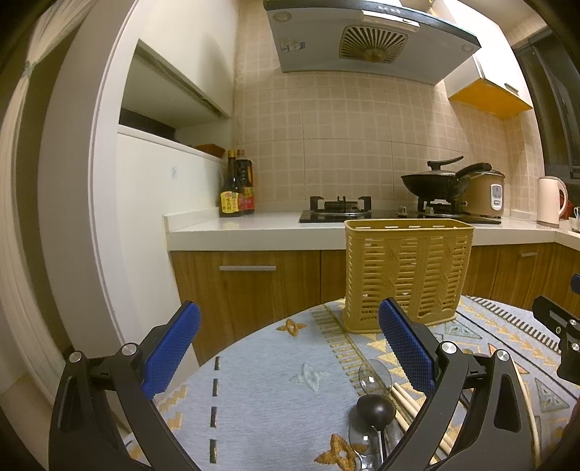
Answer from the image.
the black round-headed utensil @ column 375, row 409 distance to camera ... 13.8 cm
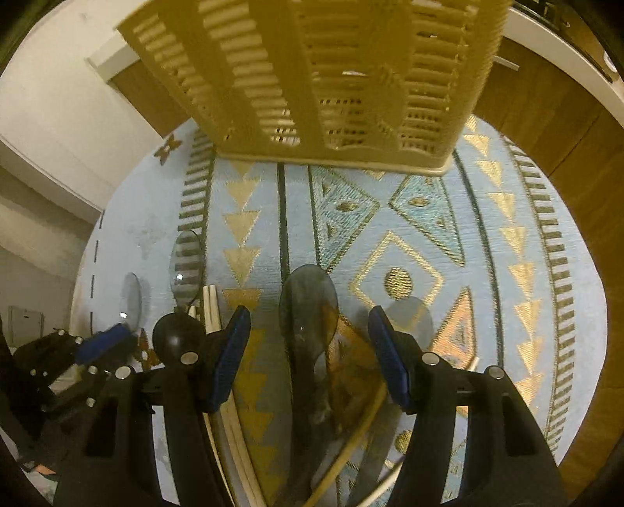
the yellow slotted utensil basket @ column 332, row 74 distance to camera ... 8.8 cm
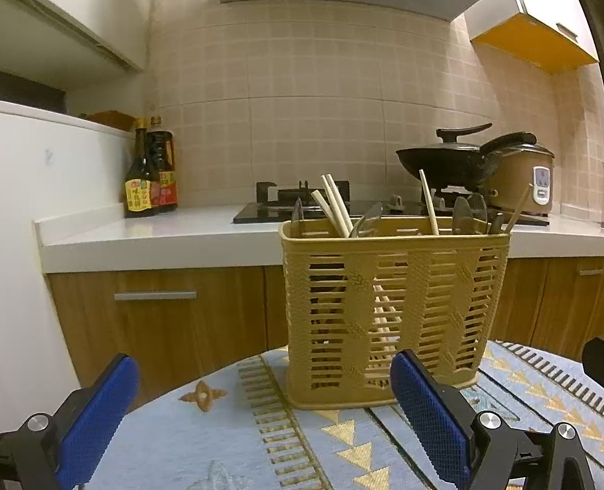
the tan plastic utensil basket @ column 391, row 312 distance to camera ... 22.2 cm
